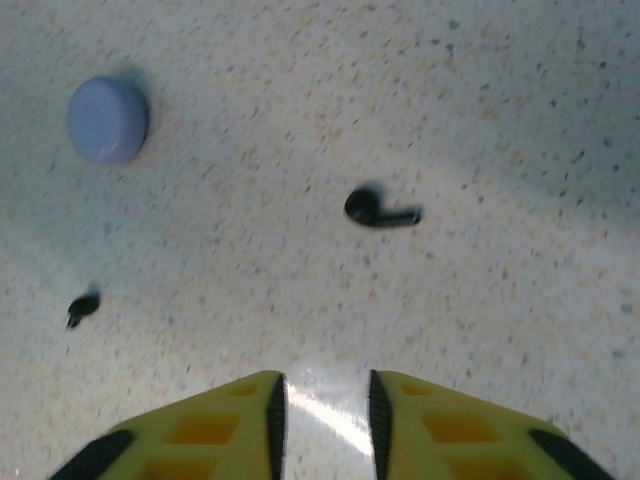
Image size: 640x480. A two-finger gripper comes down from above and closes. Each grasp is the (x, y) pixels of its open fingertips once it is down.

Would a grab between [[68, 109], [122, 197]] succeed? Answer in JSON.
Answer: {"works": false, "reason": "slips"}

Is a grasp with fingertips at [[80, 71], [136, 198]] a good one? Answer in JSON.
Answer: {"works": true}

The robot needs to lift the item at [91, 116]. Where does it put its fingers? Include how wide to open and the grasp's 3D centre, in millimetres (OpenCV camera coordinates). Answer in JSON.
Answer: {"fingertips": [[107, 184], [127, 62]], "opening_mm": 71, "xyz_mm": [-120, -70, 228]}

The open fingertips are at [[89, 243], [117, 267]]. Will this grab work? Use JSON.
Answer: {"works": false, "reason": "misses"}

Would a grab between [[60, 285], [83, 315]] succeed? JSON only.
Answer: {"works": false, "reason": "finger_hits_object"}

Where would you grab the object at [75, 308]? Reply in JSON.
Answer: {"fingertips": [[72, 297], [96, 326]]}

